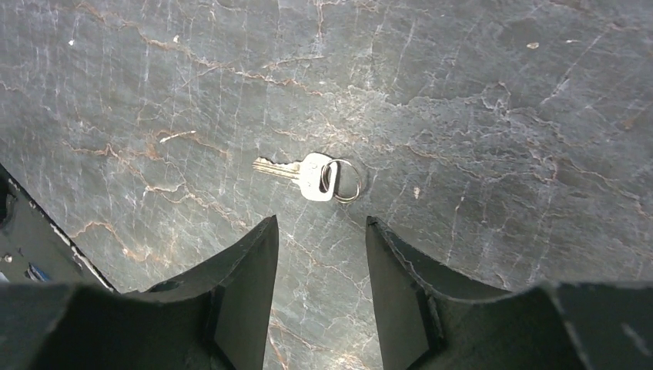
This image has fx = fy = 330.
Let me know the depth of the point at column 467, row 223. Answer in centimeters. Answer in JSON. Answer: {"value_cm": 15.2}
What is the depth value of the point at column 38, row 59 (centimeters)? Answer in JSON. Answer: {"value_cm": 26.4}
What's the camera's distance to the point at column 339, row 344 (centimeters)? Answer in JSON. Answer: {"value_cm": 19.4}
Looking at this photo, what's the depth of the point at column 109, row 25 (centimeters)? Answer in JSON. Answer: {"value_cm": 22.3}
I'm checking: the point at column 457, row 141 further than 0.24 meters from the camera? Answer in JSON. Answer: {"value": false}
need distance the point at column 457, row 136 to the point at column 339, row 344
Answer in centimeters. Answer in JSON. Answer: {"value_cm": 13.3}
